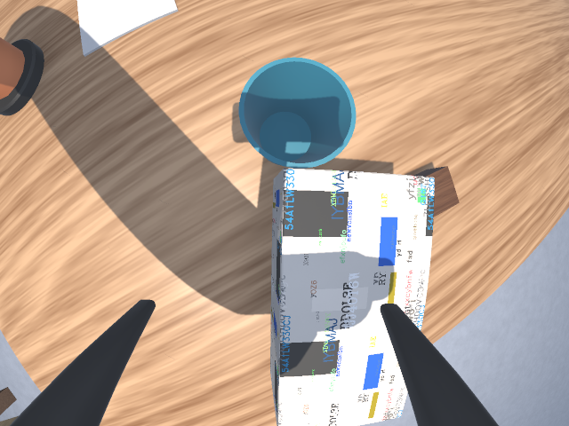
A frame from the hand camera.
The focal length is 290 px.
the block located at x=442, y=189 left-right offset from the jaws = 14 cm right
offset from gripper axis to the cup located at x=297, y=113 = 2 cm right, then 7 cm up
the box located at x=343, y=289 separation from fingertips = 7 cm
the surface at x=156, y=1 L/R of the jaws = left
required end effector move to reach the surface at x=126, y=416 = 17 cm left, then 22 cm down, then 5 cm forward
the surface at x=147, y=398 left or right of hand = left
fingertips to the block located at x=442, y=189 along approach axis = 13 cm
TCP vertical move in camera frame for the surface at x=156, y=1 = up
